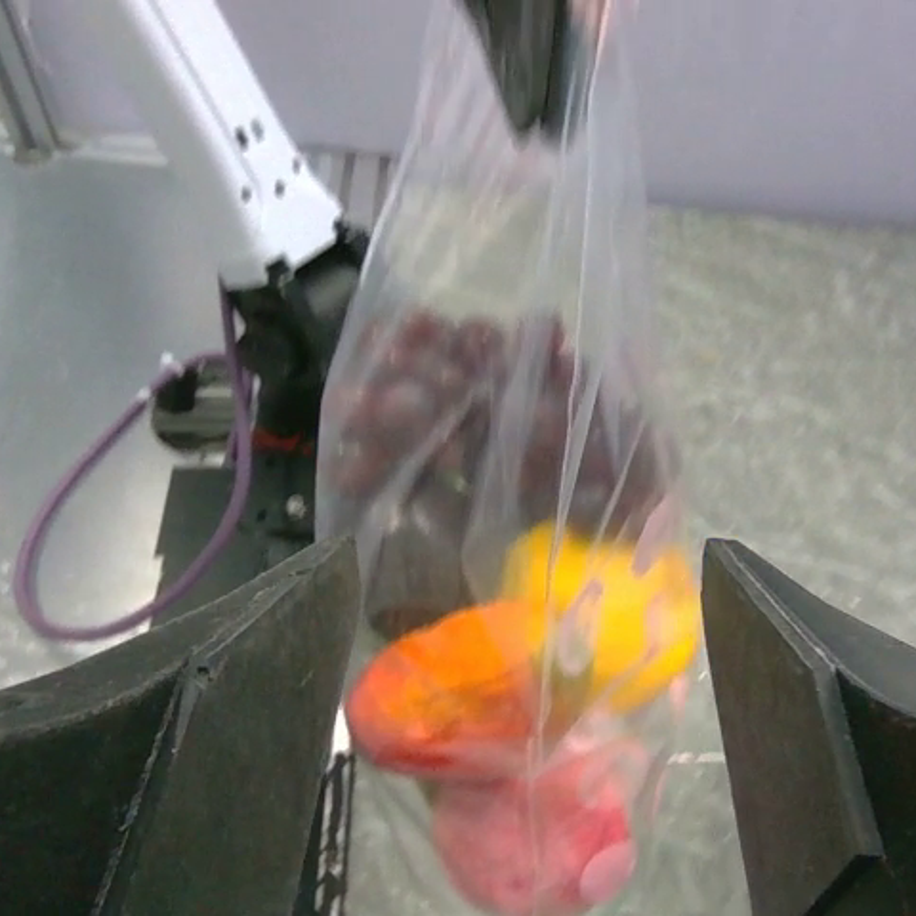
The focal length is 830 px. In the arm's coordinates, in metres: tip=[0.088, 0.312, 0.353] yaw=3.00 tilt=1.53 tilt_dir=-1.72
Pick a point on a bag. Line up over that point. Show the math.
Bag: pixel (516, 745)
Spot straight below the gripper: (473, 771)
Offset right in the picture ≈ 0.011 m
Offset up in the picture ≈ 0.005 m
Picture right, in the arm's axes = (cos(yaw), sin(yaw)) = (cos(3.00), sin(3.00)) = (-0.990, 0.141)
Picture up, in the arm's axes = (-sin(yaw), cos(yaw)) = (-0.141, -0.990)
Move = offset right × picture right + offset up × picture up = 0.011 × (-0.990, 0.141) + 0.005 × (-0.141, -0.990) = (-0.012, -0.003) m
Goal = tip + move = (0.088, 0.312) + (-0.012, -0.003) = (0.076, 0.309) m
Distance to move = √((-0.012)² + (-0.003)²) = 0.012 m
Lined up already (within 0.02 m)? 0.012 < 0.02, so yes
